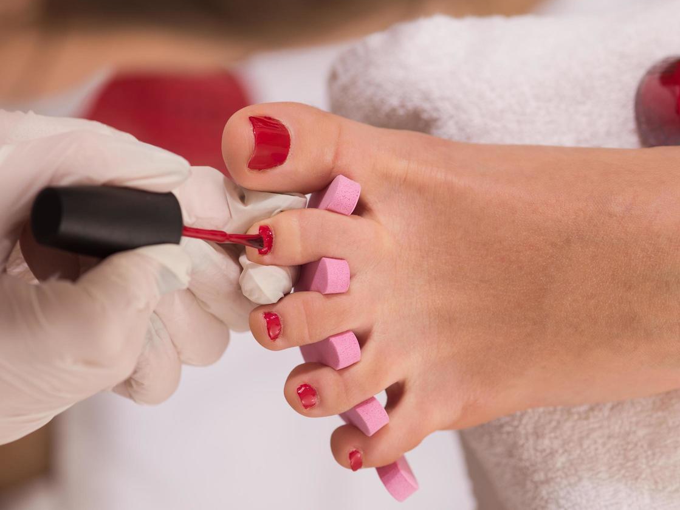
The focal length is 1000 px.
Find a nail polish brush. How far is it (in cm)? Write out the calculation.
Location: (119, 222)
Edge pixels: (31, 213), (270, 234)
Span in pixels = sqrt((270 - 31)^2 + (234 - 213)^2) = 240 px
Actual span: about 5.9 cm
Distance from the camera = focal length * actual span / span in pixels = 1000 * 5.9 / 240 = 24.6 cm
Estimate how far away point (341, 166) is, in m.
0.29
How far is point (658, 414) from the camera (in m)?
0.33
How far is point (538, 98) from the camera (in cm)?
33.9
